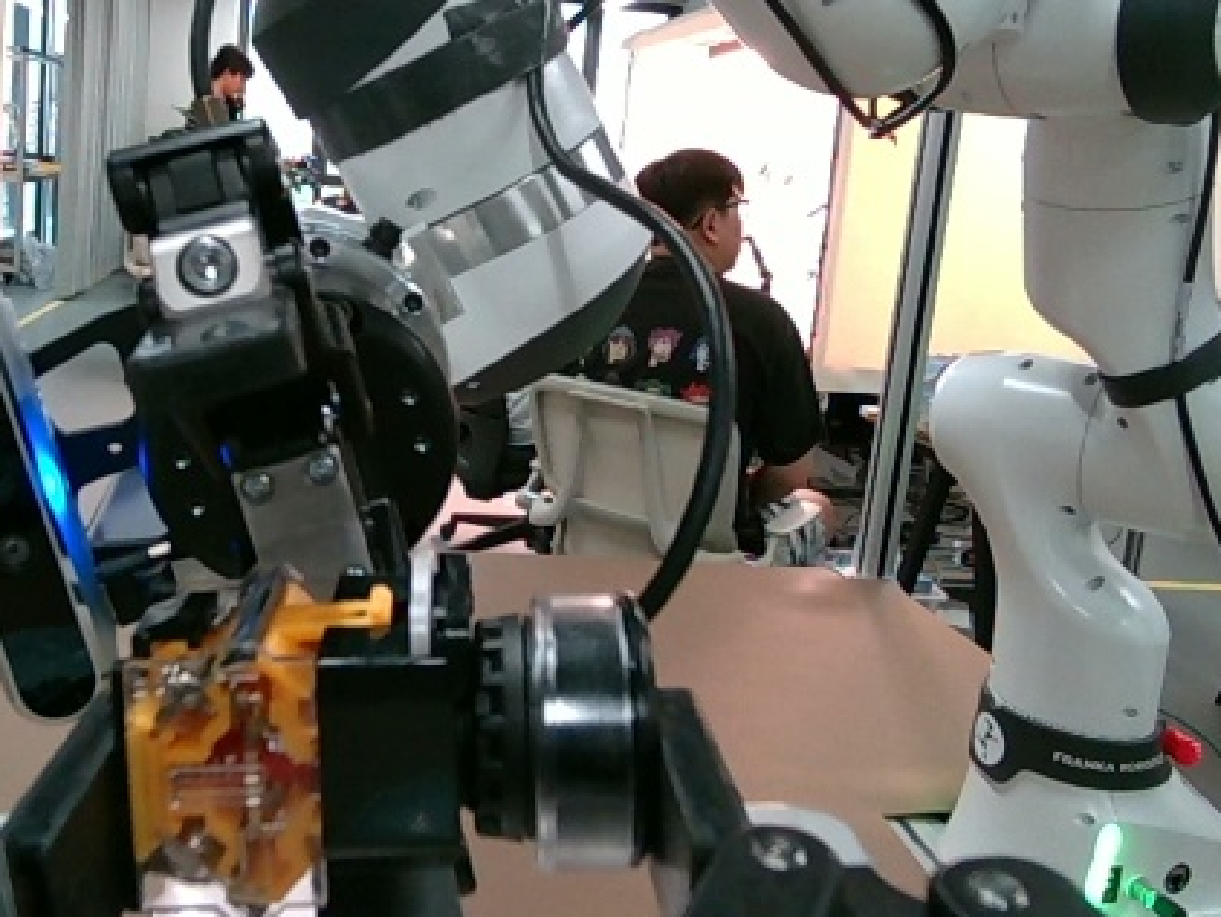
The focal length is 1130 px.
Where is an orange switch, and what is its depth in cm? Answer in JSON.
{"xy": [232, 770], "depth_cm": 13.8}
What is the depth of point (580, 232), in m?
0.401
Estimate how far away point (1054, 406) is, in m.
0.777
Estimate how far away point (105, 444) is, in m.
0.244
